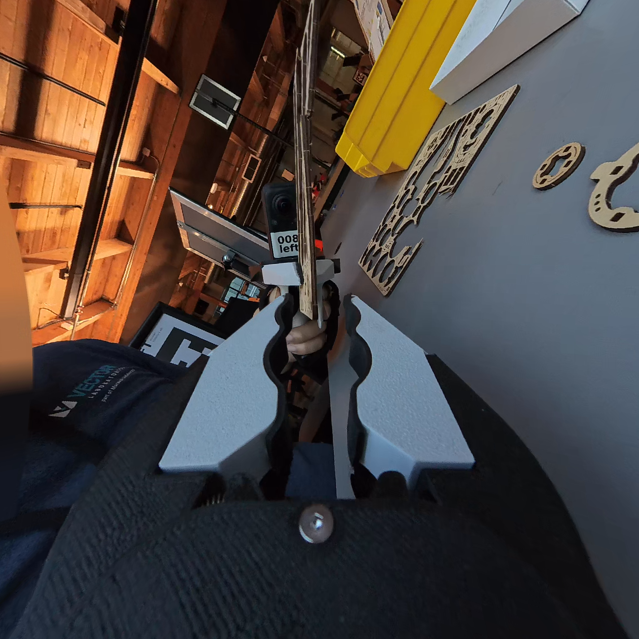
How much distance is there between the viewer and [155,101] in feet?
13.975

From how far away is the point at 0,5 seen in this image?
7.115 feet

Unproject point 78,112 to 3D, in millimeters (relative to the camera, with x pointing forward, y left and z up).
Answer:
(3177, 2603, 2234)

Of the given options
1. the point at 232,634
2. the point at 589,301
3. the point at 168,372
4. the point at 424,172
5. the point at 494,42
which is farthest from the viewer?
the point at 168,372

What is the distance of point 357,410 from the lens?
7.5 cm

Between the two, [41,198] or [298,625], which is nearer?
[298,625]

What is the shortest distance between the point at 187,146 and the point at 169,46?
1.176m

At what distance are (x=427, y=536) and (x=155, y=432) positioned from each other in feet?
0.205

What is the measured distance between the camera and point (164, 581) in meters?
0.044

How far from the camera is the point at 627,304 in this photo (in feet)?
0.291

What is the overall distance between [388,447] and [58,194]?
476.4cm

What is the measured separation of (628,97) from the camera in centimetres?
12.2

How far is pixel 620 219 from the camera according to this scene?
0.326 feet

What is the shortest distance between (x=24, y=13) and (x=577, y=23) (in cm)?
397.7

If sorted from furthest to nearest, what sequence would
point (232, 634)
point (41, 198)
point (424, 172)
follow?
1. point (41, 198)
2. point (424, 172)
3. point (232, 634)

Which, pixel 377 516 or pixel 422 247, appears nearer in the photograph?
pixel 377 516

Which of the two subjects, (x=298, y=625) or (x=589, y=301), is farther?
(x=589, y=301)

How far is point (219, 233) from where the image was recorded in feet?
2.328

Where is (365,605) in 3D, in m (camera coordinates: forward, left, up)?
(0.041, -0.007, -0.041)

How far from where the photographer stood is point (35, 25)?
7.994 ft

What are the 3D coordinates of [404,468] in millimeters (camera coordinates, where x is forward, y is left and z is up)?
(64, -19, -33)

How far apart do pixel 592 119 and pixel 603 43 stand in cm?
5.8

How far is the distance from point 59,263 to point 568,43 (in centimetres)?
471.1
